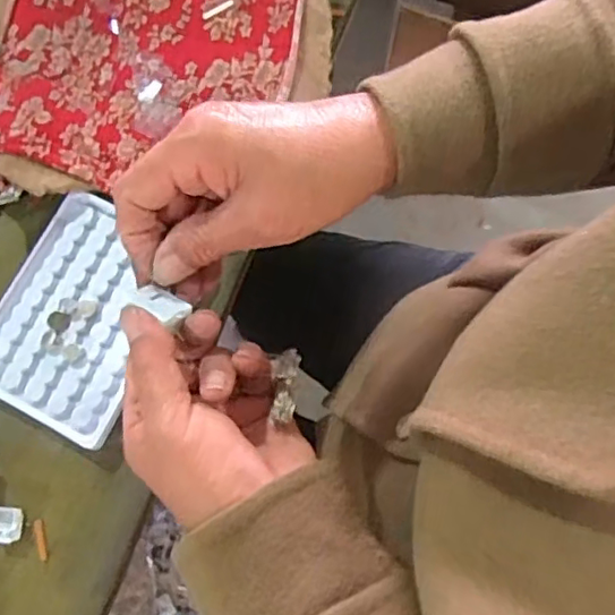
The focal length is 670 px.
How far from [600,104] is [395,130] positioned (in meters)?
0.088

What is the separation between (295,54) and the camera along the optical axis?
0.417 meters

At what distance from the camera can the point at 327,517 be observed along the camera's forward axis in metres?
0.273

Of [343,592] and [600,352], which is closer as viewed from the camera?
[600,352]

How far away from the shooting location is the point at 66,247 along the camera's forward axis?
1.297 feet

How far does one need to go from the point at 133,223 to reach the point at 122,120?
6.00 inches

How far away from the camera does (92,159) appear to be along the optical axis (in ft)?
1.317

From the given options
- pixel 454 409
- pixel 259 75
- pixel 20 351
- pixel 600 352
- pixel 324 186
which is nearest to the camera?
pixel 600 352

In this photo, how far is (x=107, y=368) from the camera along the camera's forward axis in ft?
1.247

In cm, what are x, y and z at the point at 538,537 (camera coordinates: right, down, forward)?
(7.7, 7.7, 22.9)

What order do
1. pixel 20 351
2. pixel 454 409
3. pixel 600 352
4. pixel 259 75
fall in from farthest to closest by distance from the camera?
1. pixel 259 75
2. pixel 20 351
3. pixel 454 409
4. pixel 600 352

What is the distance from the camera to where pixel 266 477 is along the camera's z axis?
0.272 meters

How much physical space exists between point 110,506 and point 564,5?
33.5 cm

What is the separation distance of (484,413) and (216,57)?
295 mm

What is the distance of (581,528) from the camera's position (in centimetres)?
21.9

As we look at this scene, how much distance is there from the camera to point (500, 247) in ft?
1.415

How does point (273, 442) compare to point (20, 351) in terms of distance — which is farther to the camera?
point (20, 351)

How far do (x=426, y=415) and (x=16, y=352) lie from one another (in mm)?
247

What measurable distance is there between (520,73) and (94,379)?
0.884 feet

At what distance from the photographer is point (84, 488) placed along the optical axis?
37.8cm

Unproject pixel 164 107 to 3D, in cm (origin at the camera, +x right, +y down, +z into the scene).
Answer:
(-9.0, -12.7, 41.9)

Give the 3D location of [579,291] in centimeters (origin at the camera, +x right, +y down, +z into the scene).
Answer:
(9.1, -0.5, 23.0)

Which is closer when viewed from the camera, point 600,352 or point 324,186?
point 600,352
